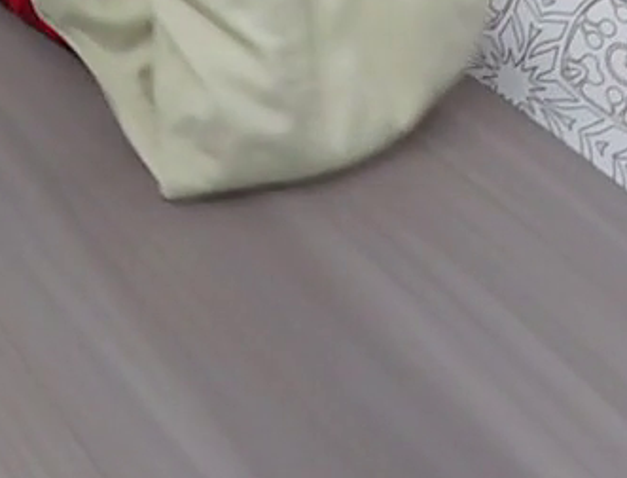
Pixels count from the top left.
[request] Which one is closer to the lens, the point at column 228, row 160 or the point at column 19, row 422, in this image?
[reply] point at column 19, row 422
[request] What margin of depth does the point at column 258, row 160 have over the point at column 6, row 404? (Unit: metres)
[reply] 0.117
[request] Tell me the distance between the camera and the point at column 493, row 283. (Unit: metres)
[reply] 0.389
